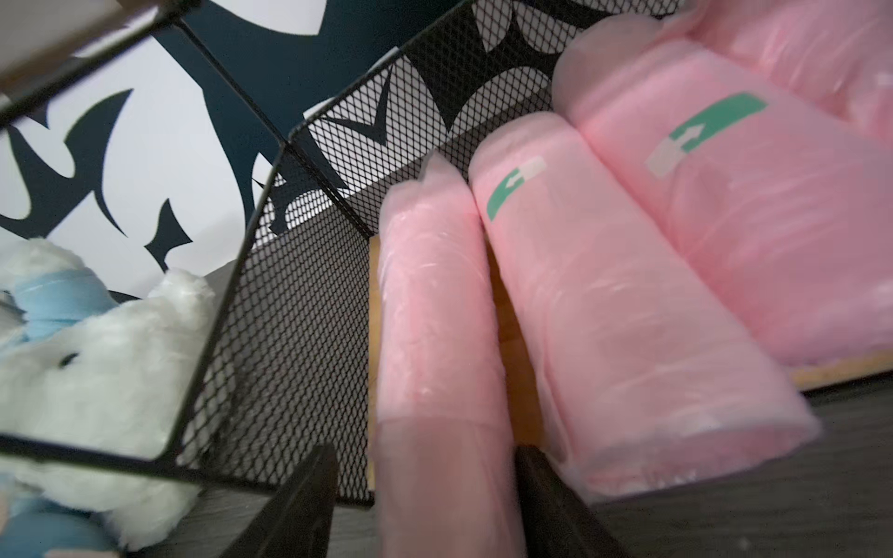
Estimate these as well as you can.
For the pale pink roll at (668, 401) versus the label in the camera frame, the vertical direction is down.
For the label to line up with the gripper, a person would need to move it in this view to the left.
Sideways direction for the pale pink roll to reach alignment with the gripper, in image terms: left.
